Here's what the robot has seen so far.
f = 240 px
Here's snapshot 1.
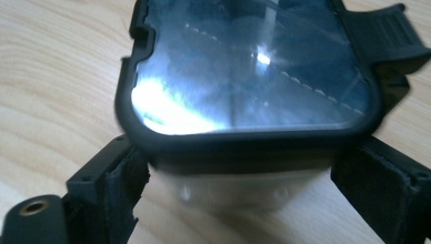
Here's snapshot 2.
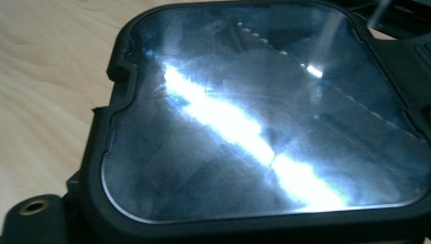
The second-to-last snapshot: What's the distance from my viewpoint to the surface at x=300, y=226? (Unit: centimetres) 12.8 cm
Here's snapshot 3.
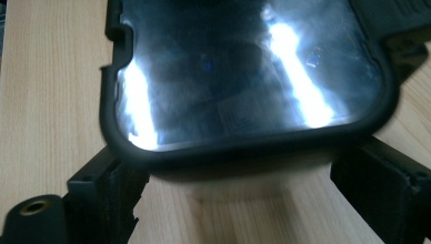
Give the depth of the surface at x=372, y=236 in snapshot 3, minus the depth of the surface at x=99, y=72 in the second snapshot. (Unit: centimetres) -14.7 cm
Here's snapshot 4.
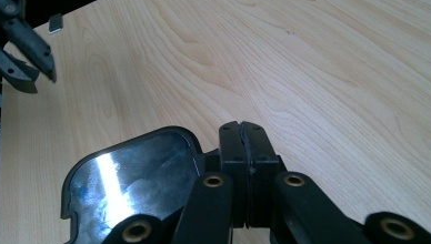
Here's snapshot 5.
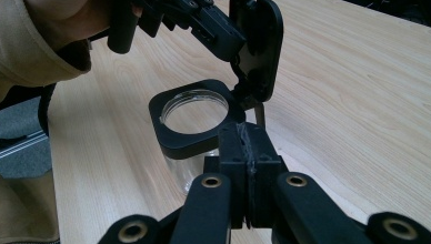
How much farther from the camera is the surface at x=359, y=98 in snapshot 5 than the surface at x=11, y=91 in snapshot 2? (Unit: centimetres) 6.2 cm
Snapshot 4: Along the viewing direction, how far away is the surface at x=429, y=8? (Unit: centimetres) 26.4 cm
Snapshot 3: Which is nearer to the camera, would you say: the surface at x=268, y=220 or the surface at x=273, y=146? The surface at x=273, y=146
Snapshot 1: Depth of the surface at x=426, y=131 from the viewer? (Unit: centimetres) 15.5 cm
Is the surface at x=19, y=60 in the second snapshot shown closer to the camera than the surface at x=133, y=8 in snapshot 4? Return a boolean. True
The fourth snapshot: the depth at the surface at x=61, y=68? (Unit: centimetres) 33.3 cm
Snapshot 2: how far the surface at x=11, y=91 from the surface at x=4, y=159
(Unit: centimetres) 8.3 cm
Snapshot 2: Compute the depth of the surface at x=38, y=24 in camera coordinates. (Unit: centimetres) 31.6 cm
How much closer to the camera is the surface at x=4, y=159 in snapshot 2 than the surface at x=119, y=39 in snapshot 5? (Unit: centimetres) 4.6 cm
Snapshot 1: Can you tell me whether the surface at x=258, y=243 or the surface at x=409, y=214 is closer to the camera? The surface at x=409, y=214
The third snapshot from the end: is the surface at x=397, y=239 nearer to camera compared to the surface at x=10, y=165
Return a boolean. True
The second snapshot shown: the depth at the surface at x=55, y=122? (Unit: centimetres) 22.4 cm
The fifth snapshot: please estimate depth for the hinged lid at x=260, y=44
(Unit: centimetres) 17.4 cm
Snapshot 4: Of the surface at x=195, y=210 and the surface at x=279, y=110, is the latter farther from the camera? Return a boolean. True
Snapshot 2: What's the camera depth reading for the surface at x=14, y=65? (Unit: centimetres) 26.9 cm
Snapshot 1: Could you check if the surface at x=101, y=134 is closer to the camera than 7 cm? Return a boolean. False
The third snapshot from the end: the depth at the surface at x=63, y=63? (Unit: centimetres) 18.4 cm
